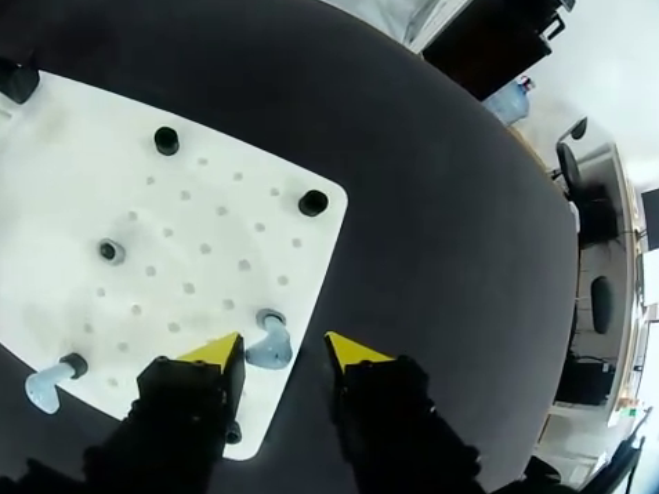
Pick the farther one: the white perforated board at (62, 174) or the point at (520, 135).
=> the point at (520, 135)
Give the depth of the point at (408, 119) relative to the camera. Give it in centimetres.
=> 20.2 cm
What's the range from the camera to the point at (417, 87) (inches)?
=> 8.5 in
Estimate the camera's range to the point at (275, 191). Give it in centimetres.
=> 14.6 cm
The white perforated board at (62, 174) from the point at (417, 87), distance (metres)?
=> 0.263 m
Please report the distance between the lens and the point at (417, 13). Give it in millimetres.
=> 1158 mm
